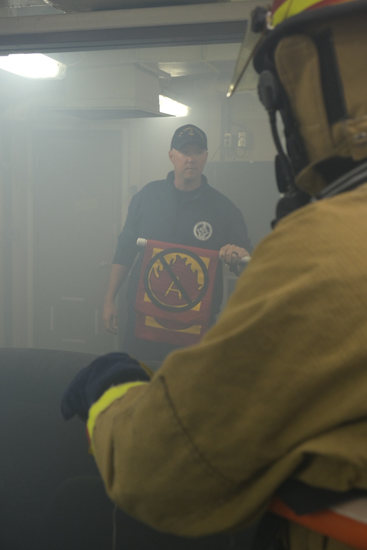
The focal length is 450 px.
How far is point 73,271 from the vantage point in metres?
2.41

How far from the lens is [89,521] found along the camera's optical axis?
4.95 feet

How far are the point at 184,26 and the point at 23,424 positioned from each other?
1586 millimetres

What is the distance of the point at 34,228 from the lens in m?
2.70

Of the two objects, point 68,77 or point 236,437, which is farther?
point 68,77

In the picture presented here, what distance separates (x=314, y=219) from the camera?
0.50m

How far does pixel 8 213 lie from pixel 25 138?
0.64 m

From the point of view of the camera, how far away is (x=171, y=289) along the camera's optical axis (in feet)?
6.62

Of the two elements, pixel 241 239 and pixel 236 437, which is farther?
pixel 241 239

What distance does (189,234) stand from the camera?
1.99 meters

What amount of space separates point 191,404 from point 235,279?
146cm

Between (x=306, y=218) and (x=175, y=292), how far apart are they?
1.52m

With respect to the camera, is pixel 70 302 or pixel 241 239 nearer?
pixel 241 239

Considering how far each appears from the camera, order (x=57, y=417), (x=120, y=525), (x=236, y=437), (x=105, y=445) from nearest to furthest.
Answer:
1. (x=236, y=437)
2. (x=105, y=445)
3. (x=120, y=525)
4. (x=57, y=417)

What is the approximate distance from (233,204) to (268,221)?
0.17 meters

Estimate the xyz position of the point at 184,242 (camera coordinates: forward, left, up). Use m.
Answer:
(2.00, 0.00, 0.14)

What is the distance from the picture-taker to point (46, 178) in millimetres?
2471

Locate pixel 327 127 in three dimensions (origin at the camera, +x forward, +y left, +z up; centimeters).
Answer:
(66, -21, 21)

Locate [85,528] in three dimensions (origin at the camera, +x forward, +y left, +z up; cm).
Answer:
(151, 32, -84)

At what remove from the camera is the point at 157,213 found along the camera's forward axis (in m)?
2.06

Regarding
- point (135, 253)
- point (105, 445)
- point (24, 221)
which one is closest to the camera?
point (105, 445)

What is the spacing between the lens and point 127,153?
7.44ft

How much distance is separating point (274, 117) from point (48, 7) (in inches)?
65.6
